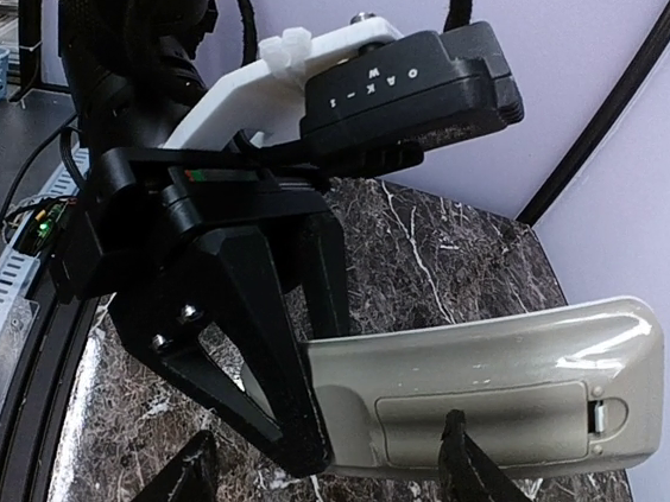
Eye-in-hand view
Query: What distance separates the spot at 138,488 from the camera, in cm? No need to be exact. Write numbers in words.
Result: twenty-six centimetres
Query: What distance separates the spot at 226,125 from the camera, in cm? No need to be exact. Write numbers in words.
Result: eleven centimetres
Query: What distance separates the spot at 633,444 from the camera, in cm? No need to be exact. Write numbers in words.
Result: seven centimetres
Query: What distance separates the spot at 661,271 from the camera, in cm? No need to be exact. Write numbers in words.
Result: fifty centimetres
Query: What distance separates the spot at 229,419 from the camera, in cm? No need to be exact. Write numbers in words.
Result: twelve centimetres
